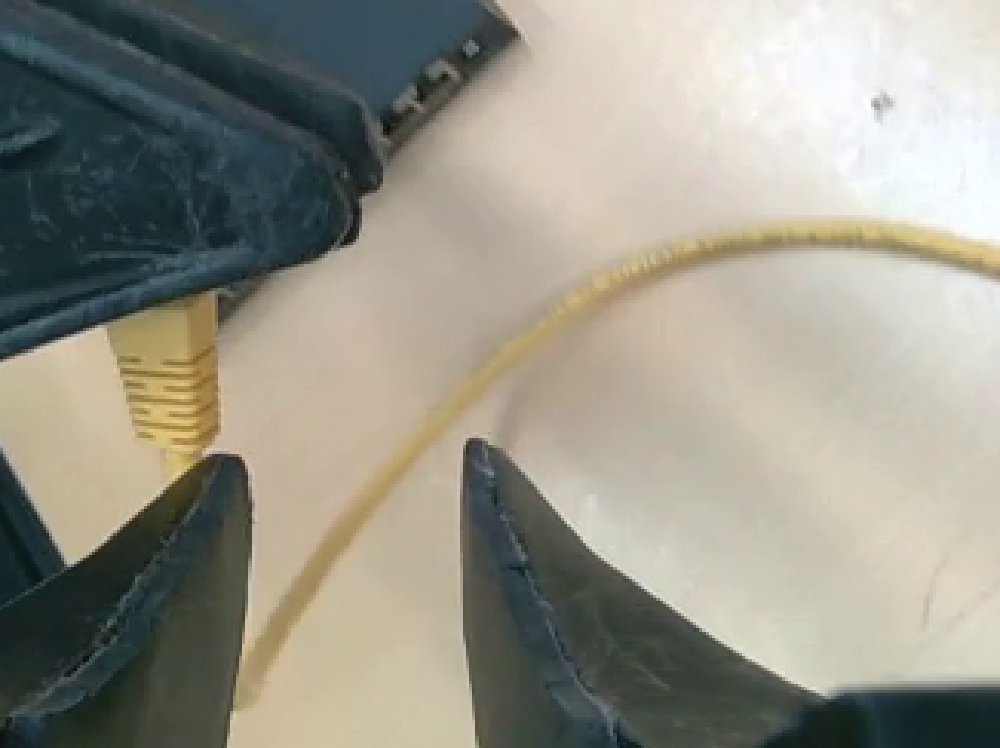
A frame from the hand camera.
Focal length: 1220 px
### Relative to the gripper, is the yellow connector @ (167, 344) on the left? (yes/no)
yes

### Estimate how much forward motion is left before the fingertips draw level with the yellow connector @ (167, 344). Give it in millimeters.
19 millimetres

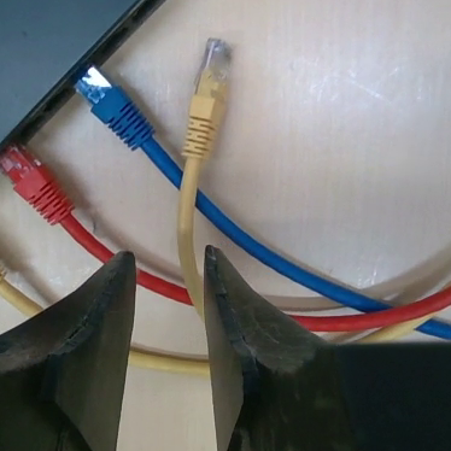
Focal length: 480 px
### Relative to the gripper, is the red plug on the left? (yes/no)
yes

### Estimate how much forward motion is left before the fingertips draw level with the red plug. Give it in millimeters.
41 millimetres

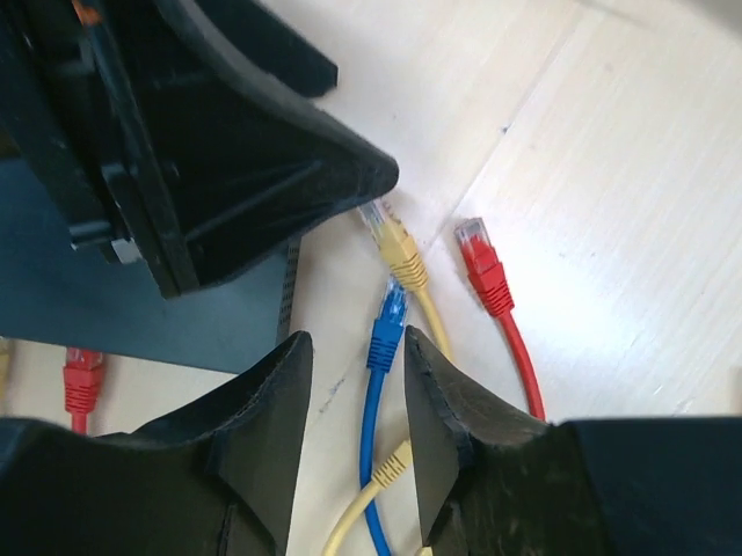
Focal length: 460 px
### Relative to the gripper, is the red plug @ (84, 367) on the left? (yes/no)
yes

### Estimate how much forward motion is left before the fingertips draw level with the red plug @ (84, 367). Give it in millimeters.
22 millimetres

